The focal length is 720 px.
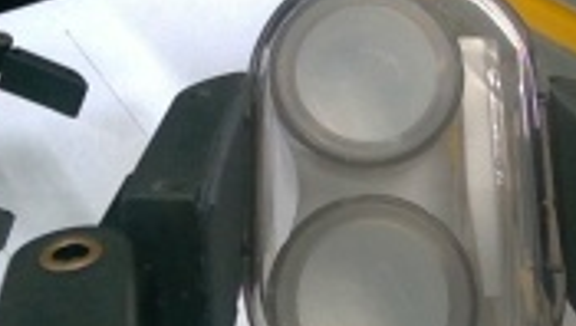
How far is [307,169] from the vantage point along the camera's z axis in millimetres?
84

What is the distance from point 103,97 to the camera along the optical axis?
17.85 inches

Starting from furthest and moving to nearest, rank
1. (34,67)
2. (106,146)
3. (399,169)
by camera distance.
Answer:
1. (106,146)
2. (34,67)
3. (399,169)

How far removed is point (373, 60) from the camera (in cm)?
8.4

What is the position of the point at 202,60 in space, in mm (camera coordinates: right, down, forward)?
(-56, -68, 474)

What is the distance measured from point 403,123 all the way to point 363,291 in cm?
1.9

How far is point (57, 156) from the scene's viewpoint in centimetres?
41.6

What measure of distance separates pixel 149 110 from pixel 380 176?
372 millimetres

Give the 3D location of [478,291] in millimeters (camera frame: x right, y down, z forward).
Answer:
(21, 14, 79)

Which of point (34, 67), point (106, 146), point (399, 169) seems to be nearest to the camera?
point (399, 169)

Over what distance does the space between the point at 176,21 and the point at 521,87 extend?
0.45 meters

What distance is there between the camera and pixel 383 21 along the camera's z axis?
84 mm

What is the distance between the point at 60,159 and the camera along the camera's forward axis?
414mm

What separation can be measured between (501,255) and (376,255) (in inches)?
0.56

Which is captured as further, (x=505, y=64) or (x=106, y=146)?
(x=106, y=146)

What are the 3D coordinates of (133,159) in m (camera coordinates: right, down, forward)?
(-0.086, -0.003, 0.410)

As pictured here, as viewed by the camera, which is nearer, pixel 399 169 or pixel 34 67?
pixel 399 169

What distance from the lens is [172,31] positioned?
50.2cm

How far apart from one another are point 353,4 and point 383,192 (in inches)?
0.91

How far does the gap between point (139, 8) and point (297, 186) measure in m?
0.47

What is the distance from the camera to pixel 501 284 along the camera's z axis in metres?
0.08

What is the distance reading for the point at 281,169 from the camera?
0.09 m
